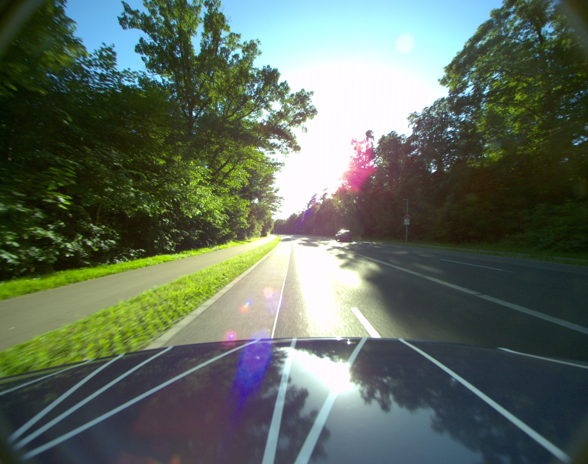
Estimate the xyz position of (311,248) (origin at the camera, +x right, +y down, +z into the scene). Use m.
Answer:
(1.60, 1.38, 20.30)

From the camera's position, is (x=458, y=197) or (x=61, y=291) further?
(x=458, y=197)

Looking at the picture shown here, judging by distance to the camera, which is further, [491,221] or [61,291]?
[491,221]

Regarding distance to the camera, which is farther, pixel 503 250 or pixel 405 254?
pixel 503 250

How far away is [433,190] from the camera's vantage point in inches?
1020

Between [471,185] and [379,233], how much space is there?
18.0 meters

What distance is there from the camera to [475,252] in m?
13.2

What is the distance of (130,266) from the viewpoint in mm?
9684

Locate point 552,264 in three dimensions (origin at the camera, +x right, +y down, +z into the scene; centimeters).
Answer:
(1058, 122, 850)

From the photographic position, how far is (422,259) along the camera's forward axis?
1097 cm

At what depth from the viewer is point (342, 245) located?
22472mm

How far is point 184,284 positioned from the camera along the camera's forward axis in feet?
22.0

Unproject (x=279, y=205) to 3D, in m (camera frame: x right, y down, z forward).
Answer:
(-4.25, -7.89, 57.25)

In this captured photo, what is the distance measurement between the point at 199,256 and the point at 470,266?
52.0ft

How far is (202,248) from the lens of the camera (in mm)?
17892

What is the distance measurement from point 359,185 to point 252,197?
25800 millimetres

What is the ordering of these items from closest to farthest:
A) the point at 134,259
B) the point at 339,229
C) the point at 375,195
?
1. the point at 134,259
2. the point at 375,195
3. the point at 339,229

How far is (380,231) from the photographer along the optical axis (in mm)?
38615

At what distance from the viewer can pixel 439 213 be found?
2035 centimetres

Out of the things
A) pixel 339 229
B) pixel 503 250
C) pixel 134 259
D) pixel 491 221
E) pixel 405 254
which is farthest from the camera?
pixel 339 229

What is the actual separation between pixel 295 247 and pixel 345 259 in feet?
32.7

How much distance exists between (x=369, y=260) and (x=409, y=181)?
23.0 metres

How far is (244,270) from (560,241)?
18452 millimetres
